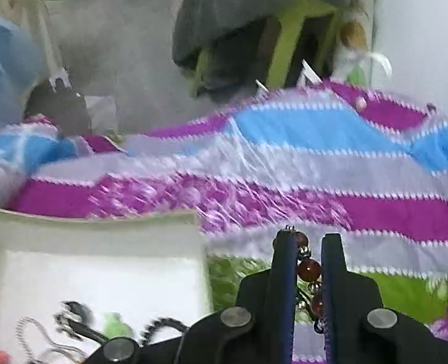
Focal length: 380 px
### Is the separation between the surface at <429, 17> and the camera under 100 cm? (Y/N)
Y.

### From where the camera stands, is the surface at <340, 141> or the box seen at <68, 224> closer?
box seen at <68, 224>

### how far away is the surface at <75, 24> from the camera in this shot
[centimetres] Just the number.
121.5

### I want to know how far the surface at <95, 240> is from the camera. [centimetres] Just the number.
31.7

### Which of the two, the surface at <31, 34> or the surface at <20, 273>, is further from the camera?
surface at <31, 34>

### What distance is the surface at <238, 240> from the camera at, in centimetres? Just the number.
38.3

